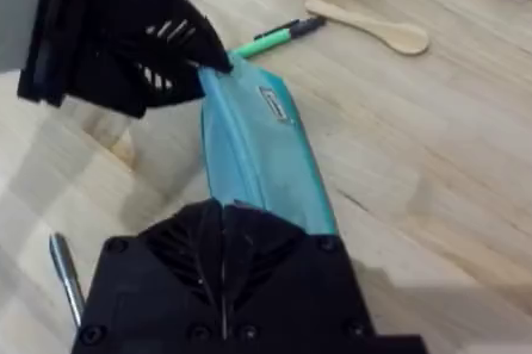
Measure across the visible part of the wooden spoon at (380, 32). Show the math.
True span ~ 9.7 cm
Edges: (317, 15), (429, 45)
Apparent span = sqrt((429 - 317)**2 + (45 - 15)**2) = 116 px
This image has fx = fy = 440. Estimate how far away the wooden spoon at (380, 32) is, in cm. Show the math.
Depth = focal length * true span / apparent span = 440 * 9.7 / 116 = 36.8 cm
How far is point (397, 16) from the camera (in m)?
0.37
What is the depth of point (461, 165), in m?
0.33
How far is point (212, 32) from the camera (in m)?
0.28
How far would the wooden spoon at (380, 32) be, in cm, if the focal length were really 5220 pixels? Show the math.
Depth = focal length * true span / apparent span = 5220 * 9.7 / 116 = 436.5 cm
